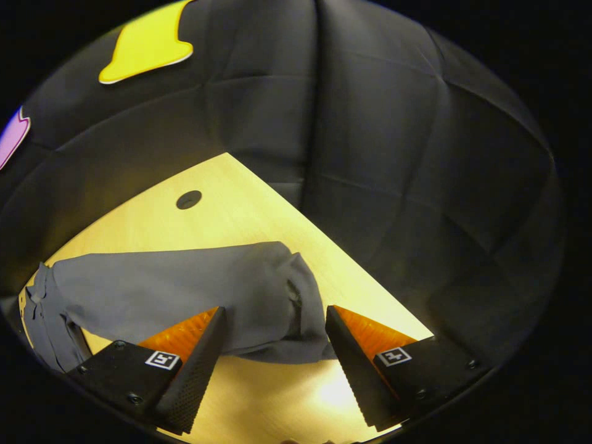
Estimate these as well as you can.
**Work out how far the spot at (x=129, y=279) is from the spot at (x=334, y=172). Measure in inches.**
22

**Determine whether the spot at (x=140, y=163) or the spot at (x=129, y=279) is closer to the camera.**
spot at (x=129, y=279)

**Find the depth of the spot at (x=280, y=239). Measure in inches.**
11

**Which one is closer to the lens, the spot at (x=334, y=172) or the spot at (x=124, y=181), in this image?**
spot at (x=124, y=181)

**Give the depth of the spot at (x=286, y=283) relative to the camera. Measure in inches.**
9

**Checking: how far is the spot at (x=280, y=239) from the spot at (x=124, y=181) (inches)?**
15

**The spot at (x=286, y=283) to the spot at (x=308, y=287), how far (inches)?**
1

